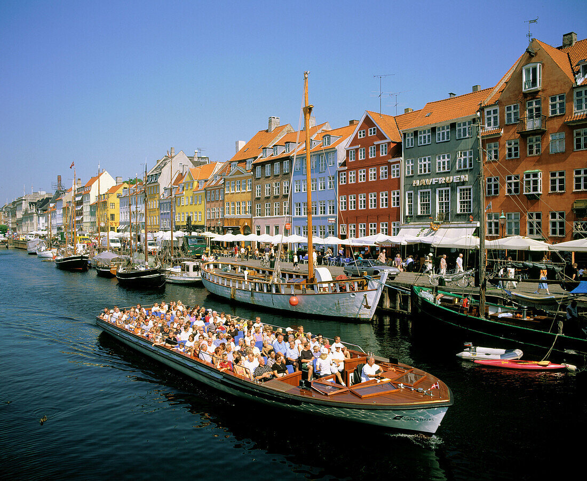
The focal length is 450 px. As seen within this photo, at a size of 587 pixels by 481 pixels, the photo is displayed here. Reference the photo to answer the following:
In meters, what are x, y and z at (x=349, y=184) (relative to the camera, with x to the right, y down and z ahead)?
(6.06, -6.03, 48.69)

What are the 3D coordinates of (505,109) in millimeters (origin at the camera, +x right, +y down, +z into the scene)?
(16623, -10246, 35094)

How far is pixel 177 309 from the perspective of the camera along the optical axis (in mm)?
23703

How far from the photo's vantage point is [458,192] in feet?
125

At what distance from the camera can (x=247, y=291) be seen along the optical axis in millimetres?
32281

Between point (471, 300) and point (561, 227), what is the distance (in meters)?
13.0

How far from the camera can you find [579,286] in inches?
738

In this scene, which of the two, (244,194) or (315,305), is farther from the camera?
(244,194)

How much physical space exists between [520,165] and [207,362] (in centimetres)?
2915

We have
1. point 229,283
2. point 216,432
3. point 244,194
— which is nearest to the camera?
point 216,432

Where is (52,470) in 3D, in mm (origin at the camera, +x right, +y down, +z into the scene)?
(-6179, 5885, 11484)

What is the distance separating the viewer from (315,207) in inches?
2122

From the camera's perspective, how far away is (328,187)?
2042 inches

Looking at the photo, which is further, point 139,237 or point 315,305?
point 139,237

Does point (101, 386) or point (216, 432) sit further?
point (101, 386)

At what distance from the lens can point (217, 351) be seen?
16.2 m

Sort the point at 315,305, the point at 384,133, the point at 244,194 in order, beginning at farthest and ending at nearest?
the point at 244,194 > the point at 384,133 > the point at 315,305

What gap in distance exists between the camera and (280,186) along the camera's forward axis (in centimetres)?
5928

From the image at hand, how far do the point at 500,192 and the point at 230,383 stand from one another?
28.9m

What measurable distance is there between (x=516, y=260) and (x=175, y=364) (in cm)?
2538

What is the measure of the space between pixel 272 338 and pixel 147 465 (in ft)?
21.7

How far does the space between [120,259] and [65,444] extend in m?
49.7

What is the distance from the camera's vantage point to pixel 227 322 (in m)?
20.9
